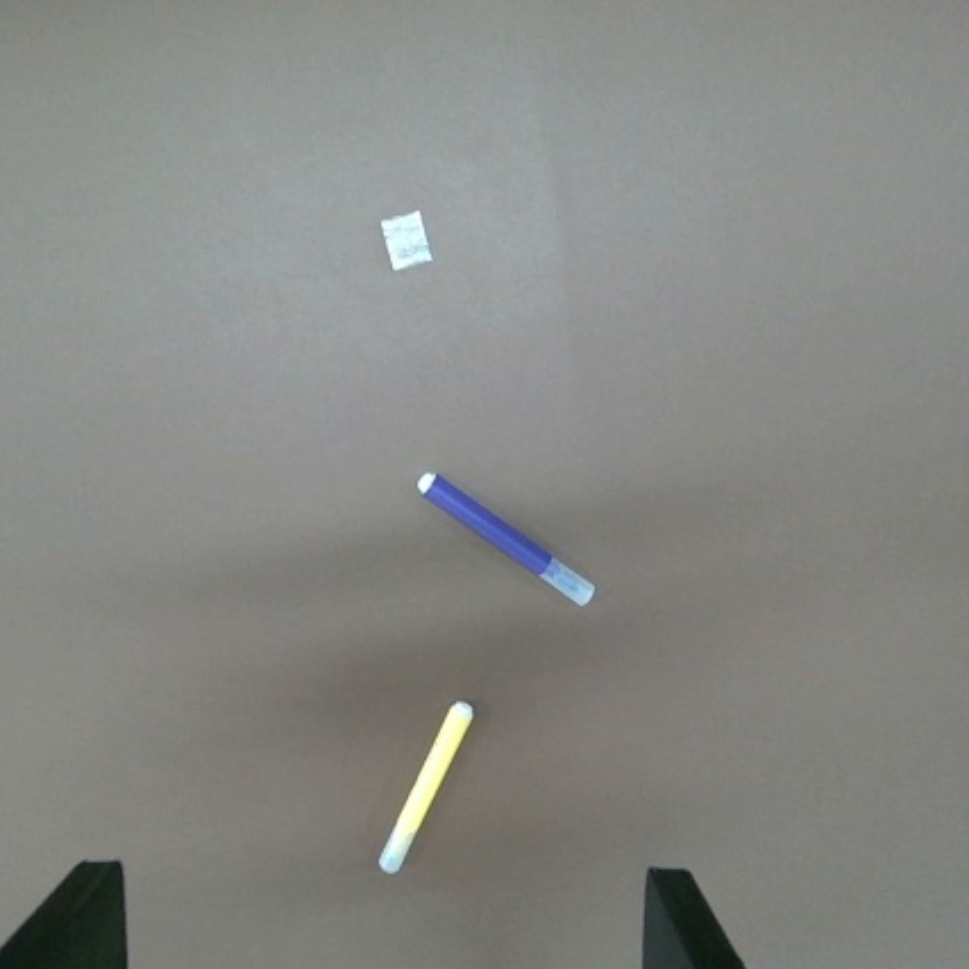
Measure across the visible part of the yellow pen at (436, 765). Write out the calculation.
Physical span ~ 13.0 cm
Edges: (386, 869), (466, 704)
Apparent span = sqrt((466 - 386)**2 + (869 - 704)**2) = 183 px
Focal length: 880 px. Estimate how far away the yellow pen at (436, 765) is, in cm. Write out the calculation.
Depth = focal length * physical span / apparent span = 880 * 13.0 / 183 = 62.5 cm
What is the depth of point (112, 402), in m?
0.546
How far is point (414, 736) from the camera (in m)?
0.597
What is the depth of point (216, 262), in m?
0.527
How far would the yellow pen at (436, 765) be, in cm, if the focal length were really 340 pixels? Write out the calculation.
Depth = focal length * physical span / apparent span = 340 * 13.0 / 183 = 24.2 cm
